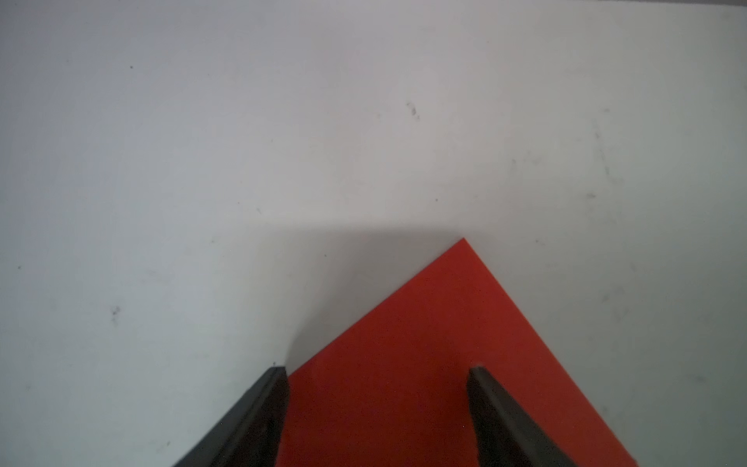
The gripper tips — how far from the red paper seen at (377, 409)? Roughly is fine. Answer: 1 centimetre
